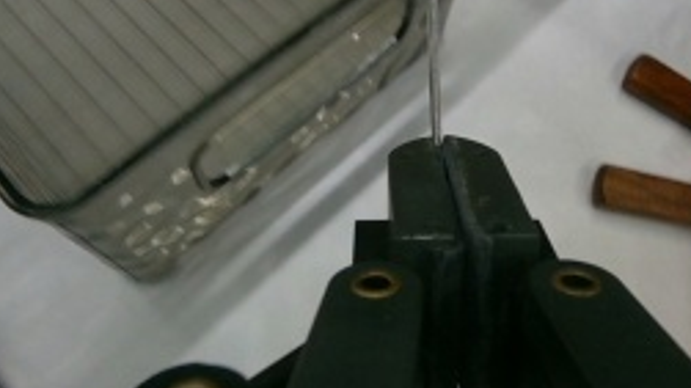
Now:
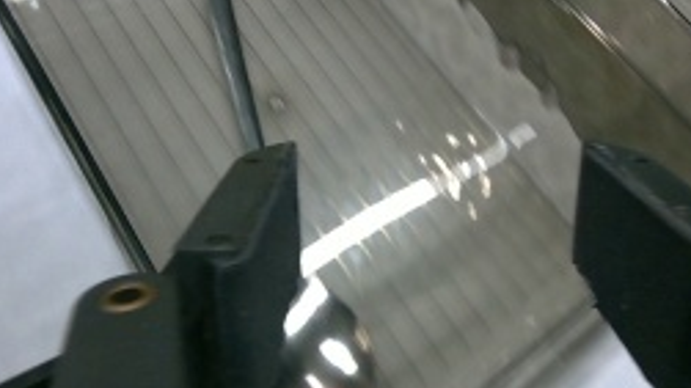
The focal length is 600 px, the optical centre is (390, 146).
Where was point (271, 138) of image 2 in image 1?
out of view
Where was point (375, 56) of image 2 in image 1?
out of view
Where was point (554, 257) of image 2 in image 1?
hidden
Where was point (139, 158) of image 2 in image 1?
out of view
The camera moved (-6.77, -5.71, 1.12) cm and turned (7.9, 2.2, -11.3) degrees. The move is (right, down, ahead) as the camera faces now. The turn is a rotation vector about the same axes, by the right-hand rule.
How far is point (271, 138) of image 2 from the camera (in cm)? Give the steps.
In image 1: out of view, so can't triangulate
Estimated depth ≈ 23.1 cm
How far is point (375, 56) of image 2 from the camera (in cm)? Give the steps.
In image 1: out of view, so can't triangulate
Estimated depth ≈ 26.4 cm
